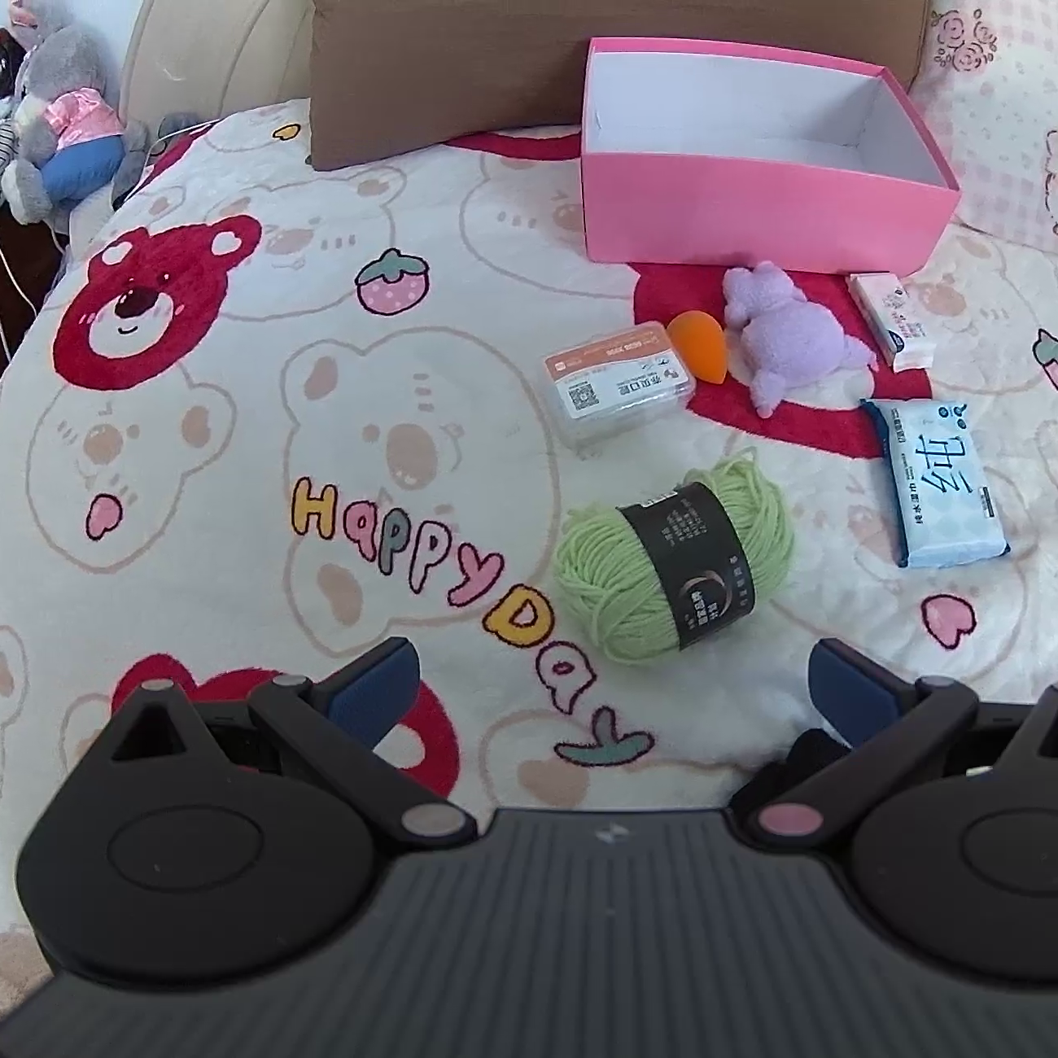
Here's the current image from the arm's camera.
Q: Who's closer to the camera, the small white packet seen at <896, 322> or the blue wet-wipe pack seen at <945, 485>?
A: the blue wet-wipe pack
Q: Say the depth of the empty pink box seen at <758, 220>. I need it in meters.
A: 0.406 meters
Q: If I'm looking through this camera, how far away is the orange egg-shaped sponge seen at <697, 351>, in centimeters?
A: 39.3 centimeters
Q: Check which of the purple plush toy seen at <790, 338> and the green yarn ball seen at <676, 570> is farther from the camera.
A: the purple plush toy
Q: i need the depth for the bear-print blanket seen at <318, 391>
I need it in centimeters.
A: 39.8 centimeters
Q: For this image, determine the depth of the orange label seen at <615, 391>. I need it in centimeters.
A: 36.9 centimeters
